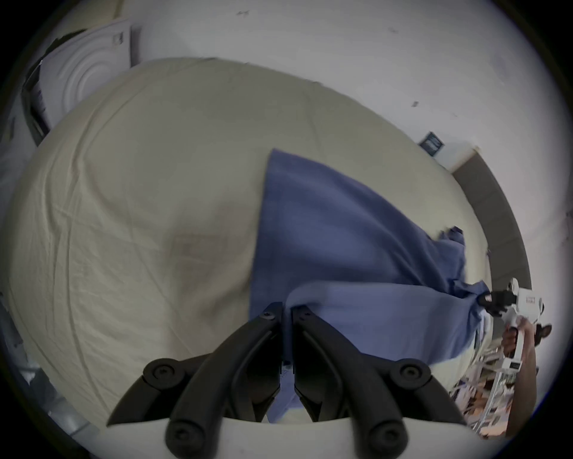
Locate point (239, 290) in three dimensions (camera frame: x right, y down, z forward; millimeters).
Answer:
(-45, 58, 153)

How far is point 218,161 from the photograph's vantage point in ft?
0.672

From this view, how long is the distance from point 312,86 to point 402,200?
1.798 feet

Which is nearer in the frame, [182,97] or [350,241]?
[350,241]

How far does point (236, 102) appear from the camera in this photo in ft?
0.928

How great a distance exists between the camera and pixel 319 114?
36.3cm

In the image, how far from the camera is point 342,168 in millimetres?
282

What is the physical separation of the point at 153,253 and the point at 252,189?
13.7 centimetres

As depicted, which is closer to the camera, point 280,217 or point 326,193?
point 280,217

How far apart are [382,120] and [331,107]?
38.6cm

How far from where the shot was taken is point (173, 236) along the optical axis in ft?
0.496

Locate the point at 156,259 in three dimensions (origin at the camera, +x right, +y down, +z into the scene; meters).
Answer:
(-0.130, 0.029, 0.136)

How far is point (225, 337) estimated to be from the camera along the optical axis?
0.131 metres

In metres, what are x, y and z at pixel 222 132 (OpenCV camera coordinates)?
(-0.102, -0.157, 0.231)

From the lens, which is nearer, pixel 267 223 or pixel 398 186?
pixel 267 223

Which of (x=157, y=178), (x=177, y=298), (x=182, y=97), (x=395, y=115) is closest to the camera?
(x=177, y=298)

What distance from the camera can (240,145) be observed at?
22.9 cm

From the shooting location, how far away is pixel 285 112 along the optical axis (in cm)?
31.4

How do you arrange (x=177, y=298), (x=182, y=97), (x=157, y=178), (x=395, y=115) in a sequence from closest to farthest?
(x=177, y=298)
(x=157, y=178)
(x=182, y=97)
(x=395, y=115)

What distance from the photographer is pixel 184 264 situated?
0.145 meters

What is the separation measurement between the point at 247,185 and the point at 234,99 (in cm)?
25.2

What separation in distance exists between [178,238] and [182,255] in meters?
0.018

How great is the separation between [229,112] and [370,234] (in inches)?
12.71
